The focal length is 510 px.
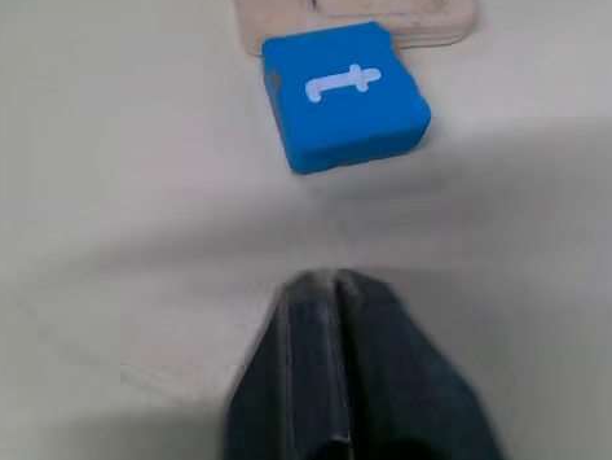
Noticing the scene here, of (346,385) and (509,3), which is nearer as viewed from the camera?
(346,385)

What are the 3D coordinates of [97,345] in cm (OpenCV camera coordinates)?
(-4.1, 2.3, 9.7)

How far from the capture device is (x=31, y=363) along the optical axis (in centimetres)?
9.4

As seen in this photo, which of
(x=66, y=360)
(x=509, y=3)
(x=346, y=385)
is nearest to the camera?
(x=346, y=385)

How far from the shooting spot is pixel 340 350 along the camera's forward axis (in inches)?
2.79

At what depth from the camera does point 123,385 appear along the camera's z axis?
94 mm

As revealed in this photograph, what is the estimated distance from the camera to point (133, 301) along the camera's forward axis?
0.331 feet

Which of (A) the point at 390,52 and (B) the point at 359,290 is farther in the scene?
(A) the point at 390,52

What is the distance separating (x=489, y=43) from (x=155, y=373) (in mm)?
111

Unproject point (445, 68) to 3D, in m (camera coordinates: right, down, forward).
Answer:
(0.034, -0.039, 0.128)

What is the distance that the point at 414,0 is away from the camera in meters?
0.130

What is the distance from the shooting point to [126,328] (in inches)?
3.89

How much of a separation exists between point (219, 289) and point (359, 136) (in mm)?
43

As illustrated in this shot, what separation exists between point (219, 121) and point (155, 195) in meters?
0.022

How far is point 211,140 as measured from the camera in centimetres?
11.4

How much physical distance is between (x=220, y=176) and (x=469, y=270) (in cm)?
5.6

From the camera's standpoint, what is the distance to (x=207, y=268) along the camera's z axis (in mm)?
104

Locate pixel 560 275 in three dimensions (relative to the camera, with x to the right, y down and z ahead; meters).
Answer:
(0.053, 0.010, 0.108)

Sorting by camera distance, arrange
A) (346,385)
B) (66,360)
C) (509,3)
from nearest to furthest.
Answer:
(346,385) < (66,360) < (509,3)

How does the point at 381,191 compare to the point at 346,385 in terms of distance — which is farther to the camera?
the point at 381,191

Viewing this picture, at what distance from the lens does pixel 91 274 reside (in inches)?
4.03

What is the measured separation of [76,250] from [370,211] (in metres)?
0.063
